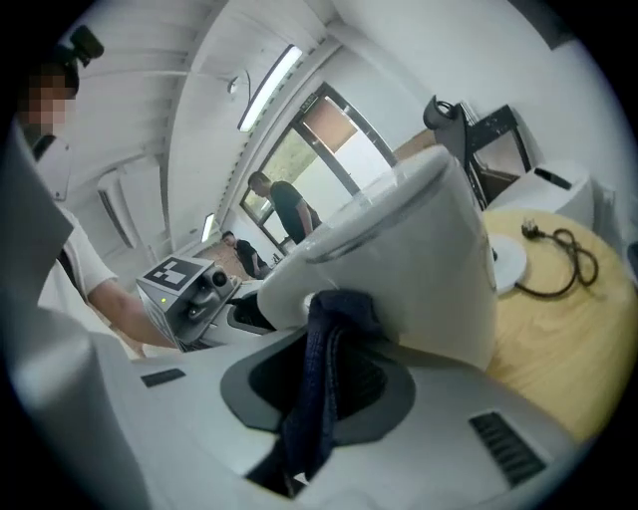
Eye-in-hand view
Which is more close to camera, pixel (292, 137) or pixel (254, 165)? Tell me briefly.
It's pixel (292, 137).
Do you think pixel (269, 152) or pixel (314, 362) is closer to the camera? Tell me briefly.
Pixel (314, 362) is closest.
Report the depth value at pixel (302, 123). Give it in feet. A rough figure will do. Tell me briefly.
Its depth is about 7 feet.
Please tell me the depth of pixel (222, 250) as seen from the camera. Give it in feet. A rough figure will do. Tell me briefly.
Looks like 14 feet.
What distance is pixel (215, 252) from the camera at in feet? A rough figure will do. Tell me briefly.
Somewhere near 14 feet.
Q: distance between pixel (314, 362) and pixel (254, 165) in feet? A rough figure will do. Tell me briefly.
Just about 12 feet.
